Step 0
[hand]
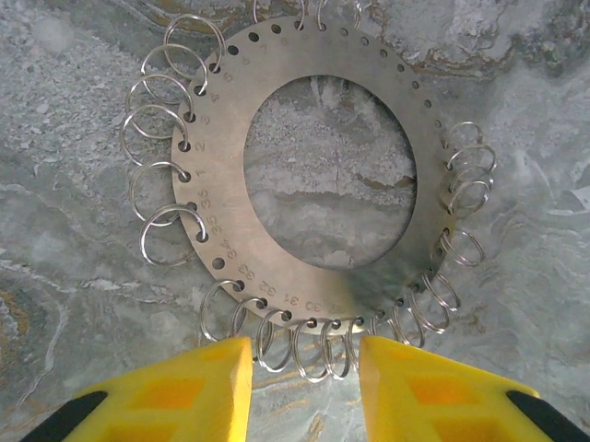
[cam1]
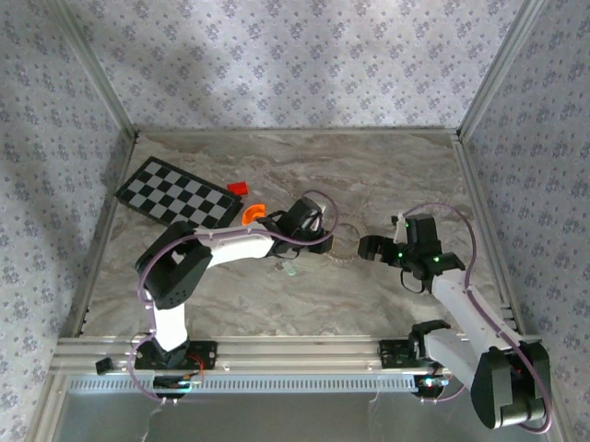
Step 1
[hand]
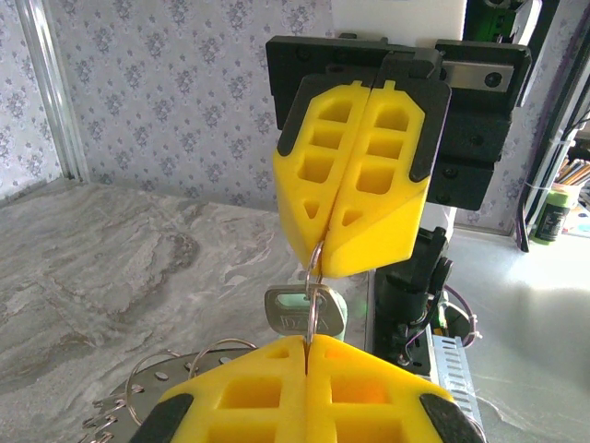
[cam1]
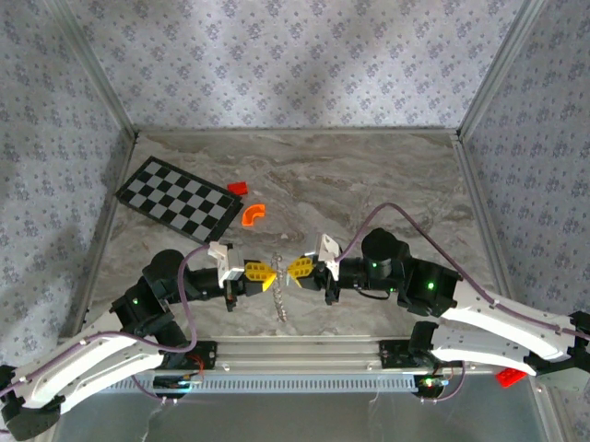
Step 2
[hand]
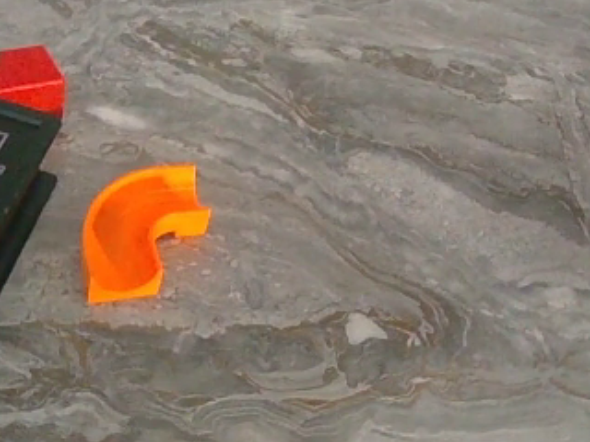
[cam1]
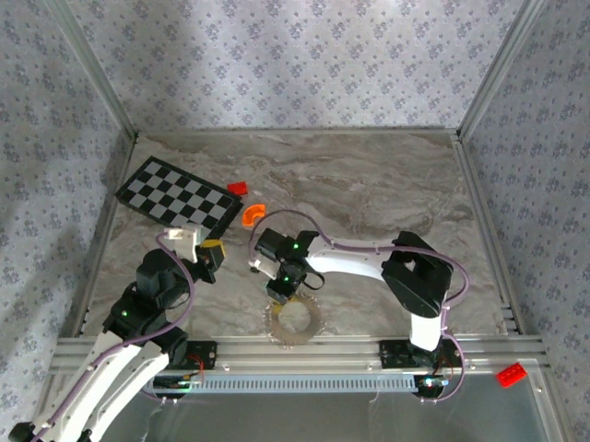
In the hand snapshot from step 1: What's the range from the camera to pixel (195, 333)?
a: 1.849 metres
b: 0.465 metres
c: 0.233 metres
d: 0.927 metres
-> b
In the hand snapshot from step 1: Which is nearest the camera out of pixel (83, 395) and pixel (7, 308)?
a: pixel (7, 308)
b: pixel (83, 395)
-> b
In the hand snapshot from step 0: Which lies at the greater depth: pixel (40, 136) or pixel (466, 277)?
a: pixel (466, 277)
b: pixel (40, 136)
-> a
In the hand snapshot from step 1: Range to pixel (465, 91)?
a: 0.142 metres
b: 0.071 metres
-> a
